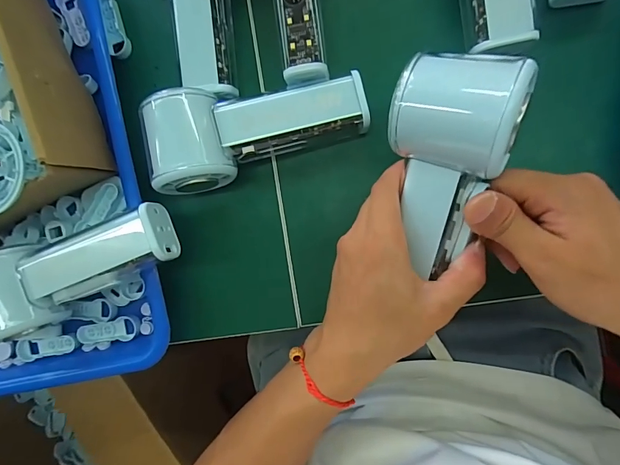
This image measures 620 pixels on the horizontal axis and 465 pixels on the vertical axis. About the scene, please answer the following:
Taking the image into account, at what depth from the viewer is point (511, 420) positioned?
0.965 feet

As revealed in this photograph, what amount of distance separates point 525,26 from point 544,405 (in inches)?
10.99

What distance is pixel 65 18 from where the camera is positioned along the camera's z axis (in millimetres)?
294

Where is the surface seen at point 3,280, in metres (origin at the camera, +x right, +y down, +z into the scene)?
(-0.206, 0.032, 0.251)

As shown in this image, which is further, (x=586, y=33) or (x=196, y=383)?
(x=196, y=383)

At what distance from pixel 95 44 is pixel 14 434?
0.725m

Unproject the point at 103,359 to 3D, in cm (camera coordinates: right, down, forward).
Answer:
(-16.0, 9.8, 29.2)

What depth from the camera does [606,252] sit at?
6.95 inches

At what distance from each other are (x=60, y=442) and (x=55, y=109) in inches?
29.09

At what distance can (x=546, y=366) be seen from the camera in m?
0.335

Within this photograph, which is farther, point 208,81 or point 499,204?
point 208,81

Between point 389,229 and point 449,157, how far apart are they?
0.049 meters

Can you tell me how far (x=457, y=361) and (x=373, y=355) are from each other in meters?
0.149

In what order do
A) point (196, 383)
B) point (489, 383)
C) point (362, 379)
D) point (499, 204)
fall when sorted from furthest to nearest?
1. point (196, 383)
2. point (489, 383)
3. point (362, 379)
4. point (499, 204)

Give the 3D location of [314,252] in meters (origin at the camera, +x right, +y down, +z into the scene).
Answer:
(0.003, 0.015, 0.289)

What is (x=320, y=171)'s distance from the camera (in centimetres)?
28.5

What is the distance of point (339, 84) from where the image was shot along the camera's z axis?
9.96 inches

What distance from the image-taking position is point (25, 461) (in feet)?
2.153

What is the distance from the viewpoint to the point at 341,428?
0.312m

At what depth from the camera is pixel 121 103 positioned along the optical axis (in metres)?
0.279

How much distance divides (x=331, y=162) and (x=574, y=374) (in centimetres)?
30.5

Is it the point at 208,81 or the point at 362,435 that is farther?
the point at 362,435

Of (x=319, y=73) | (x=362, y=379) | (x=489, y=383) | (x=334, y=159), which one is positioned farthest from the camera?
(x=489, y=383)
